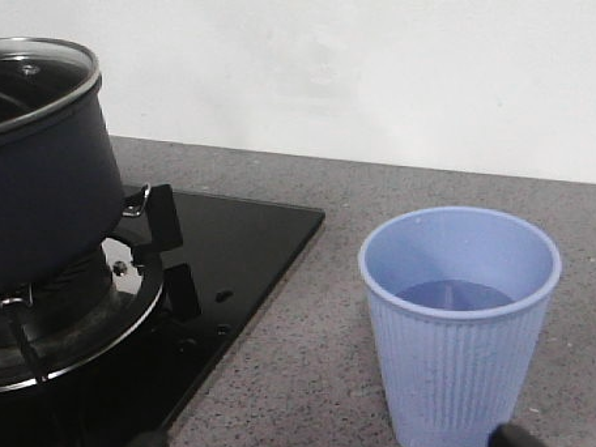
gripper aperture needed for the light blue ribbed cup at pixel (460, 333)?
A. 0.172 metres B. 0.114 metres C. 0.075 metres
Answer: C
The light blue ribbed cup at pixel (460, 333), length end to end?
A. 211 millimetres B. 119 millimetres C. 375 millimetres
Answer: B
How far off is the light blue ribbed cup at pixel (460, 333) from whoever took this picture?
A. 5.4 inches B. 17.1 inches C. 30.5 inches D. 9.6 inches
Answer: D
